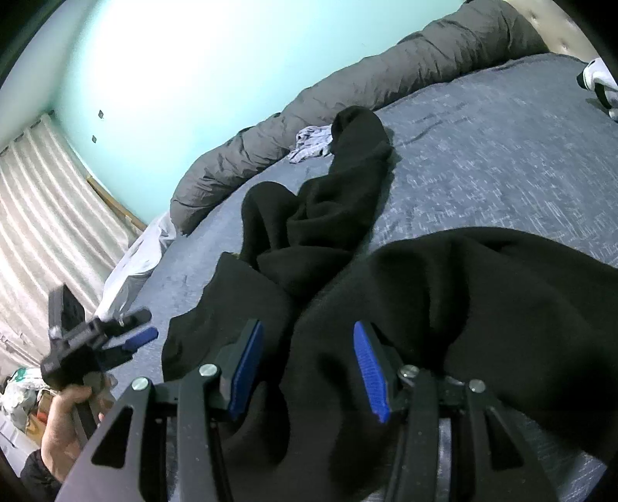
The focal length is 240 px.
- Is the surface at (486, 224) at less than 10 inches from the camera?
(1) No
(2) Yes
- (2) Yes
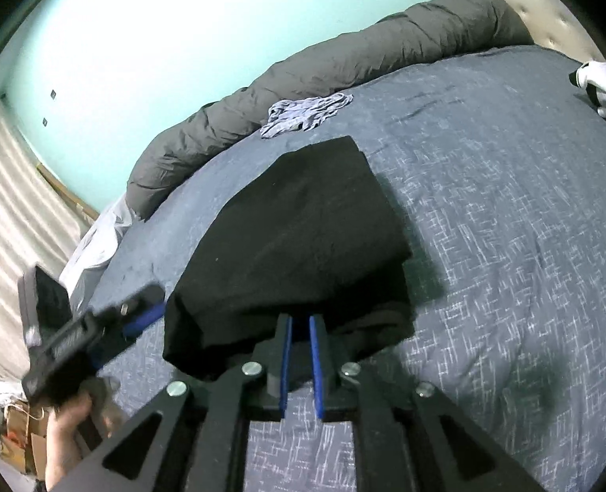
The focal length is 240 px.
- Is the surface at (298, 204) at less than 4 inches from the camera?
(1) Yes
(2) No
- (2) No
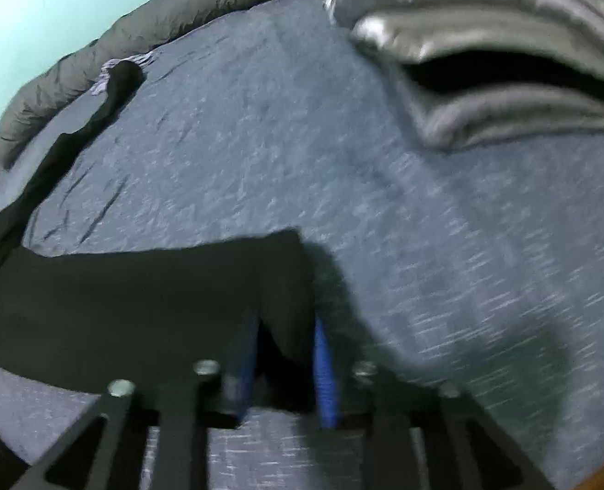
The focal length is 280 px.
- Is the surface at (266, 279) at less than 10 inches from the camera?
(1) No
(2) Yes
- (2) Yes
